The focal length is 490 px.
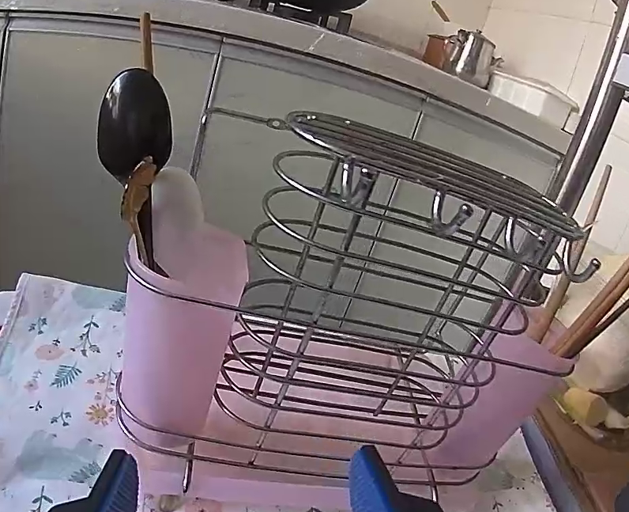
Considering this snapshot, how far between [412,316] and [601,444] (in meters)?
0.716

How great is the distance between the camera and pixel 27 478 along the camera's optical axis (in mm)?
243

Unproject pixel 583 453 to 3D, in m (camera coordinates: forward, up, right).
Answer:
(0.419, -0.187, 0.287)

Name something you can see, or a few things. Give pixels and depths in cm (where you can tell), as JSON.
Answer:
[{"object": "wire utensil rack", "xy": [378, 306]}, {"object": "black spoon", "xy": [133, 124], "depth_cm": 19.5}, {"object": "white spoon", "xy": [177, 211], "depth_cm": 22.9}]

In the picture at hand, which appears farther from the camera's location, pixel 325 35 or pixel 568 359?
pixel 325 35

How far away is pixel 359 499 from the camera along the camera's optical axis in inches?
4.30

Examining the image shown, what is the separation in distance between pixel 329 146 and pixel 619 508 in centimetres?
16.8

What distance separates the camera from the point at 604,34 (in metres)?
0.907

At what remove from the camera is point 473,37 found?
1.106 meters

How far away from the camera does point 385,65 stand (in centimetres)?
85.3

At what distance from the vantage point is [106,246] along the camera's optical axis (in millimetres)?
922

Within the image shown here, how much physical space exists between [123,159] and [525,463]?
1.383 ft

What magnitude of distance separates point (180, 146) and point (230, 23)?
0.248 m

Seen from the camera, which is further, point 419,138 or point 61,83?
point 419,138

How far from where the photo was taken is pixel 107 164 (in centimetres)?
20.3

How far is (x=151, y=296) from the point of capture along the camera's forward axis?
0.681 ft

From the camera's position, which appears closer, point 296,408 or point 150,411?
point 150,411

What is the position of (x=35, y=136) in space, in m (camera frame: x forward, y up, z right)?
(0.783, 0.242, -0.503)
